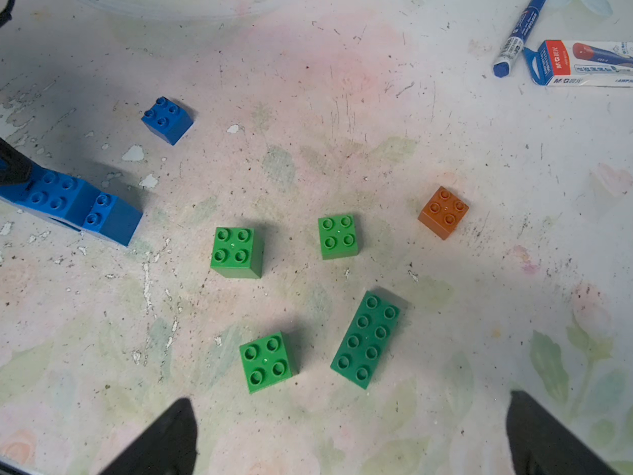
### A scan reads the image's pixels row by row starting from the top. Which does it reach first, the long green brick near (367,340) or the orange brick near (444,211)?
The orange brick.

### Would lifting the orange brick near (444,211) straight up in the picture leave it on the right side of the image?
Yes.

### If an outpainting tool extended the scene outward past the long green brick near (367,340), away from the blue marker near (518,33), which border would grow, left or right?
Left.

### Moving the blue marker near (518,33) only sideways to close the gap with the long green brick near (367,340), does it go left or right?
Left.

